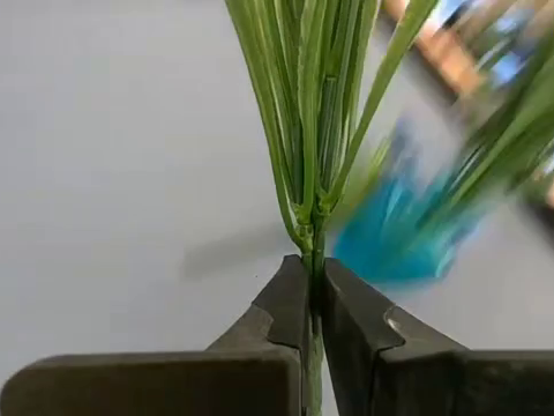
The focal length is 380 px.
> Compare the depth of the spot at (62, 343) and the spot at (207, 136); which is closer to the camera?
The spot at (62, 343)
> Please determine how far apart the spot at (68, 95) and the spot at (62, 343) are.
18.2 centimeters
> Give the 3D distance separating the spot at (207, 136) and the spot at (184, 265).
12.1 centimeters
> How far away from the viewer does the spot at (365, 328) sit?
6.5 centimeters
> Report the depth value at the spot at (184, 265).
27.0 centimeters
